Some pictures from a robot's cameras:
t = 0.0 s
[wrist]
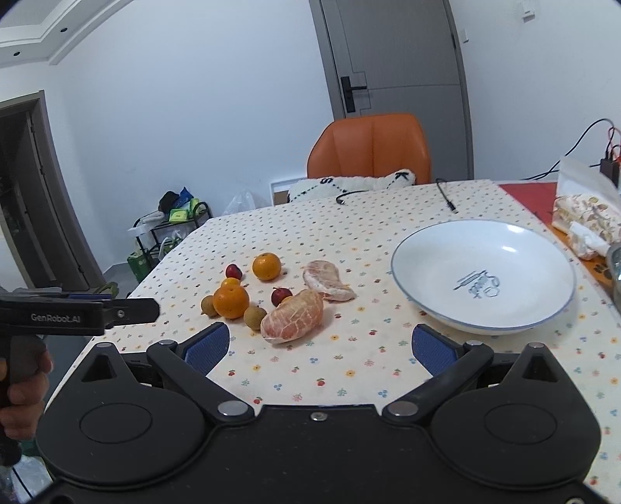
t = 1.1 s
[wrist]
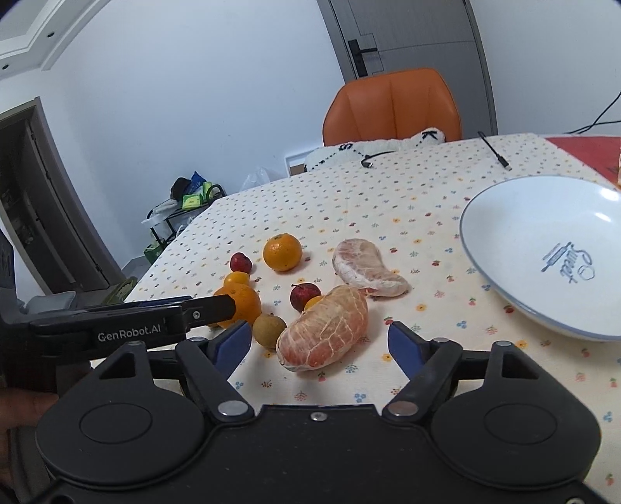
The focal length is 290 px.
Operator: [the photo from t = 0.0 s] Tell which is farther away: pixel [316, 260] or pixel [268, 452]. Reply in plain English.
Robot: It's pixel [316, 260].
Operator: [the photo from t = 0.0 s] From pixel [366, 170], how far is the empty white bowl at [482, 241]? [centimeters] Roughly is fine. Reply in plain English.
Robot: Approximately 78 centimeters.
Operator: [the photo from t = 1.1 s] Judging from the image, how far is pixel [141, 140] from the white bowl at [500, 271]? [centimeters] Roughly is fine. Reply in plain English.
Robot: About 234 centimeters, straight-line.
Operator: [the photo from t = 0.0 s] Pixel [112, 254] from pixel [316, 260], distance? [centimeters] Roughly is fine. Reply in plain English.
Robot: Best guess: 282 centimeters.
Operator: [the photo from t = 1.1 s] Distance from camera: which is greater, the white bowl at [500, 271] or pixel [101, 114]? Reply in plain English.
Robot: Probably pixel [101, 114].
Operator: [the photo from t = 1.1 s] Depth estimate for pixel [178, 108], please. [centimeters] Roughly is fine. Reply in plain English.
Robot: Somewhere near 163 centimeters.
